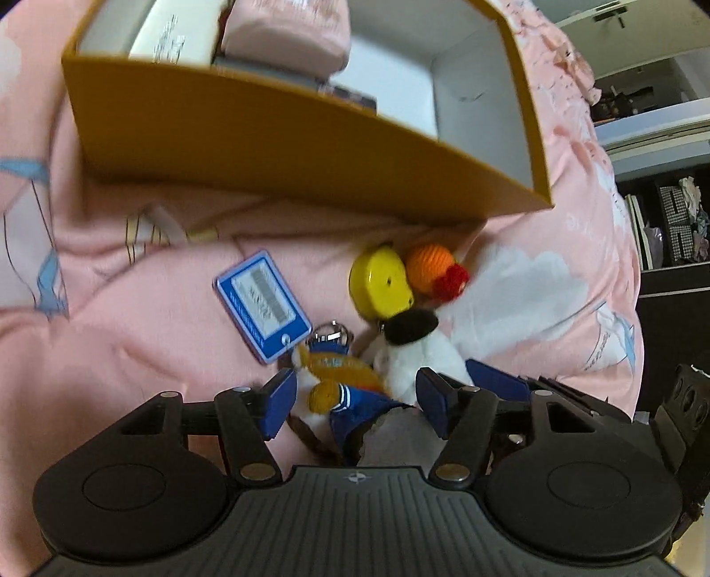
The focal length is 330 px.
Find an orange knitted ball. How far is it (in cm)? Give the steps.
Location: (430, 261)
Edge pixels: (411, 286), (441, 246)
Apparent size = √((441 − 411)² + (286 − 246)²) = 50 px
Actual size ≈ 3.9 cm
Distance = focal length × actual size / apparent size = 330 × 3.9 / 50 = 25.7 cm
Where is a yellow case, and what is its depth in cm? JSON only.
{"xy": [149, 121], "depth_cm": 9.6}
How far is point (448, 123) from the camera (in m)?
0.293
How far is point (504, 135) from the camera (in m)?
0.243
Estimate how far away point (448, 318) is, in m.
0.272
